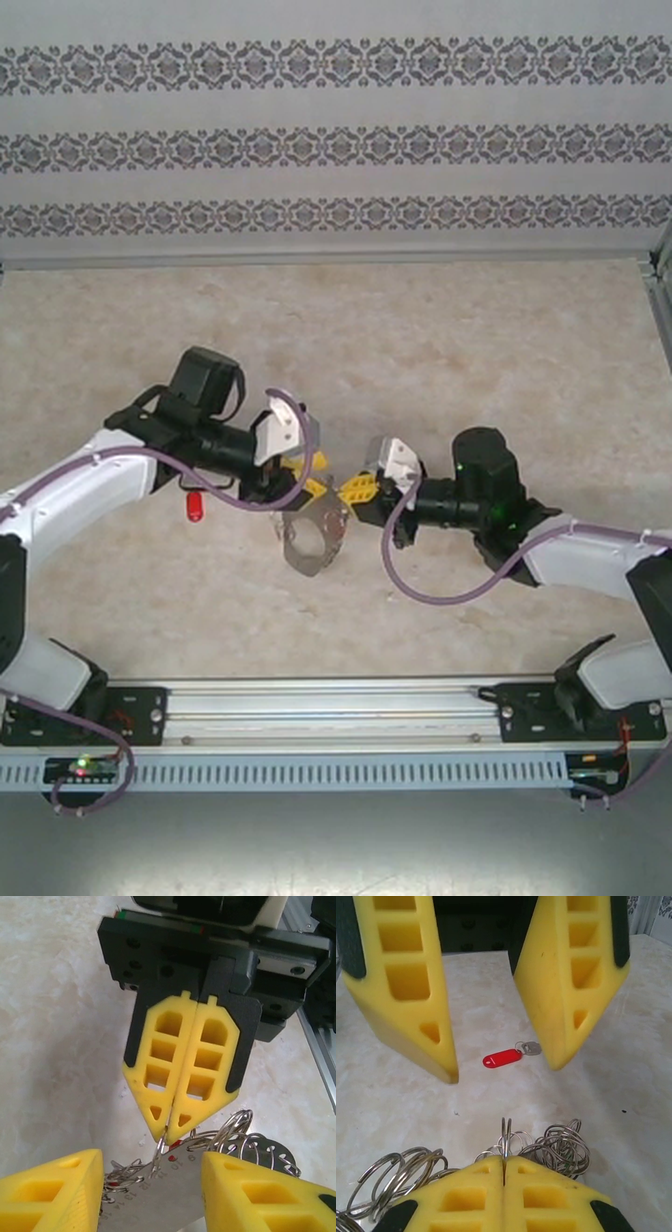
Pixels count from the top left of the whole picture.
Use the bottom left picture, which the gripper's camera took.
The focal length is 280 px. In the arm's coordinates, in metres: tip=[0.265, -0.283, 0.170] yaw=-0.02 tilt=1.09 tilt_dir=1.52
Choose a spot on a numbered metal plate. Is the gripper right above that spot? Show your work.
Numbered metal plate: pixel (162, 1190)
Going straight down, the gripper lands at: (145, 1198)
Gap right in the picture ≈ 0.008 m
Gap up in the picture ≈ 0.004 m
Picture right, in the arm's axes = (cos(yaw), sin(yaw)) = (cos(-0.02), sin(-0.02)) = (1.000, -0.020)
Picture up, in the arm's axes = (-sin(yaw), cos(yaw)) = (0.020, 1.000)
Move = gap right × picture right + gap up × picture up = 0.008 × (1.000, -0.020) + 0.004 × (0.020, 1.000) = (0.008, 0.004) m
Goal = tip + move = (0.265, -0.283) + (0.008, 0.004) = (0.273, -0.279) m
Distance to move = √(0.008² + 0.004²) = 0.009 m
Lined up (within 0.02 m)? 0.009 < 0.02, so yes
